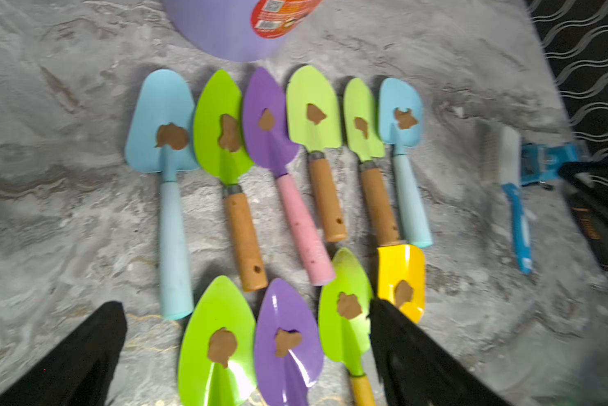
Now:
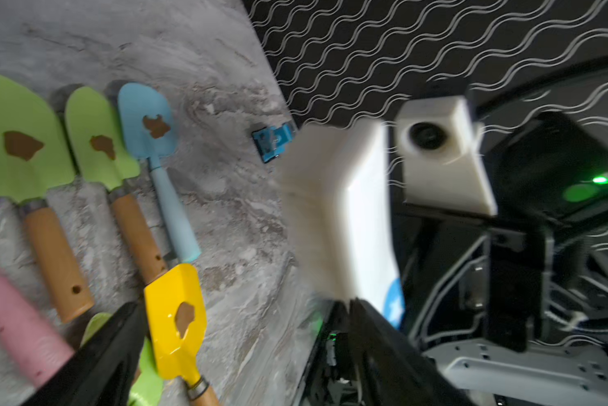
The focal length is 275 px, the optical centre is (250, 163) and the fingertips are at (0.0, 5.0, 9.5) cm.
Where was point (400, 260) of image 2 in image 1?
out of view
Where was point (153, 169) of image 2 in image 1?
[396, 155]
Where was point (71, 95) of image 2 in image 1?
[348, 84]
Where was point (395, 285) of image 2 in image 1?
out of view
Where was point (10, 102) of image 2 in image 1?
[313, 84]
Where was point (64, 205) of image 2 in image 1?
[331, 162]
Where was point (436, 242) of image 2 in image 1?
out of view
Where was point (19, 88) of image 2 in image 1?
[319, 75]
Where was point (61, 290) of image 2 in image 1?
[329, 218]
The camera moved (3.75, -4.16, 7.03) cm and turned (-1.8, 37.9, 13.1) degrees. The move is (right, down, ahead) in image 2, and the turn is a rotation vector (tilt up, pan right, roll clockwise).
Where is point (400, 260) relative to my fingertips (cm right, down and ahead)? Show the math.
In image 1: out of view, so can't triangulate
Depth by eye ≈ 16.3 cm
Right of the camera ≈ 8.9 cm
Down from the camera ≈ 5.4 cm
From the fingertips = (right, down, depth) − fingertips = (8.9, 5.4, 16.3) − (0.0, 5.0, 9.5) = (8.9, 0.4, 6.8) cm
Between the fingers? no
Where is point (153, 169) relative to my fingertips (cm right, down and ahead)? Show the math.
In image 1: (396, 155)
Lens distortion: small
Corrected for the turn = (396, 155) rotated by (1.8, -37.9, -13.1) degrees = (197, 138)
Shift in x = 197 − 153 = 44 px
Pixels from centre = 197 − 250 = -53 px
Depth = (focal length × move right − pixels from centre × move ahead) / shift = (275 × 3.75 − (-53) × 7.03) / 44 = (1031.25 − (-372.59)) / 44 = 1403.84 / 44 = 31.9 cm
Right of the camera = (x − centre x) × depth / focal length = (153 − 250) × 31.9 / 275 = -11.3 cm
Down from the camera = (y − centre y) × depth / focal length = (169 − 163) × 31.9 / 275 = 0.7 cm
From the fingertips = (right, down, depth) − fingertips = (-11.3, 0.7, 31.9) − (0.0, 5.0, 9.5) = (-11.3, -4.3, 22.4) cm
Between the fingers? no
